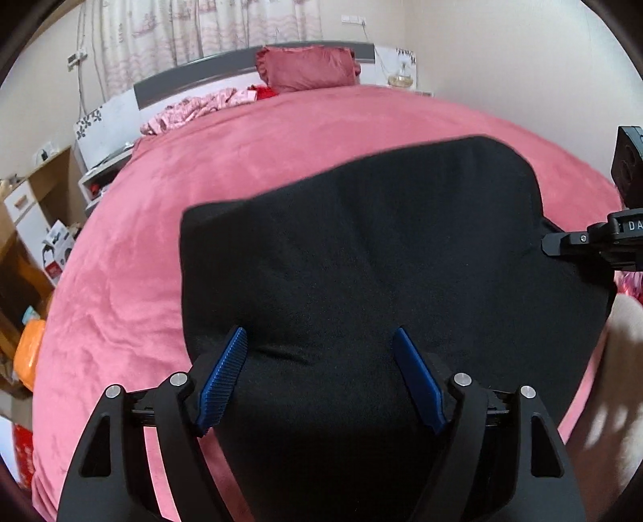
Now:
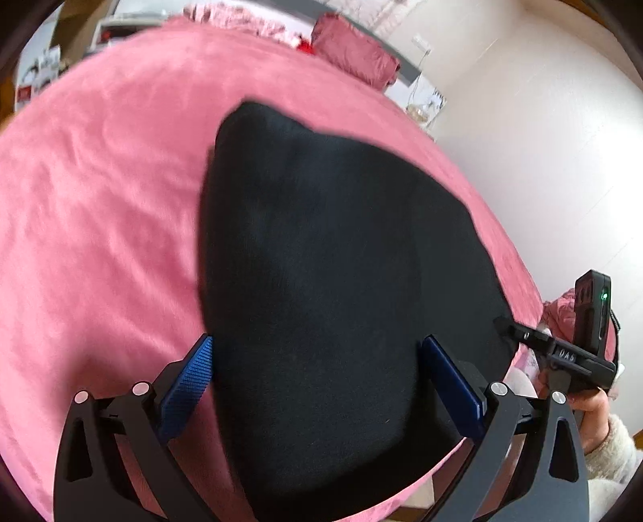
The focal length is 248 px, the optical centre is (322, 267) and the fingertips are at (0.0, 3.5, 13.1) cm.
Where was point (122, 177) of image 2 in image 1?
[137, 339]
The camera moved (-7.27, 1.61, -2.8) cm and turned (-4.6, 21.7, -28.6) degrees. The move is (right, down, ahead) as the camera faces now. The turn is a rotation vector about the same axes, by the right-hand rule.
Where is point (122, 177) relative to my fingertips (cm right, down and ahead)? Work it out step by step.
In image 1: (137, 339)
Lens distortion: too large to triangulate
Depth ≈ 11.5 cm
Right of the camera ≈ -13.2 cm
Down from the camera ≈ -5.9 cm
Offset = (right, down, depth) - fingertips = (-13.2, -5.9, 11.5) - (0.0, 3.5, 13.1) = (-13.2, -9.4, -1.6) cm
Between the fingers? no
